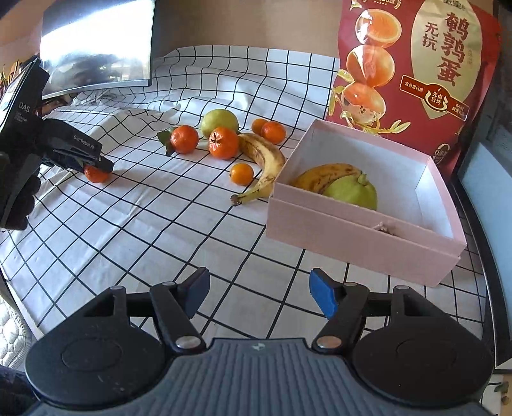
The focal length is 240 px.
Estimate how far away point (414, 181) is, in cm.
32.3
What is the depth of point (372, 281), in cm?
20.8
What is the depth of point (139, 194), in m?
0.283
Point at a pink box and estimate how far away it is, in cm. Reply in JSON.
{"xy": [352, 230], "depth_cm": 19.8}
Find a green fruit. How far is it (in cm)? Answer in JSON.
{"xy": [352, 192], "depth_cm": 20.5}
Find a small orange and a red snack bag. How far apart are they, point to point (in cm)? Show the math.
Small orange: at (242, 174), depth ≈ 29.3 cm
Red snack bag: at (416, 64), depth ≈ 23.6 cm
Offset in the image plane ≈ 29.8 cm
Depth offset = 29.3 - 23.6 = 5.7 cm
Distance = sqrt(offset in the image plane^2 + depth offset^2) = sqrt(29.8^2 + 5.7^2) = 30.3 cm
